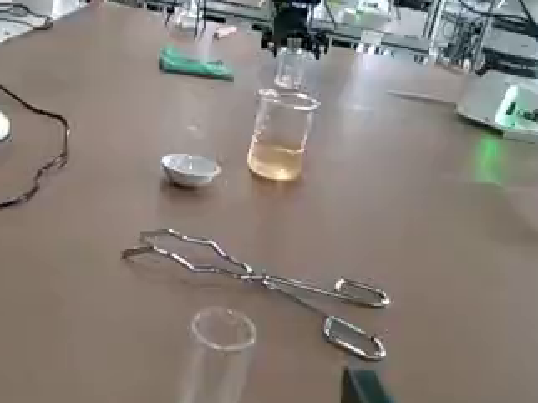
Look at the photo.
Prompt: Along the gripper's pointing direction, how far is the fingertip plane from the test tube located at (223,331)? Report lengths in inches.
Response: approximately 1.2 inches

Prompt: Estimate the left/right move needed to align the gripper with the test tube located at (223,331). Report lengths in inches.
Response: 0.7 inches to the right

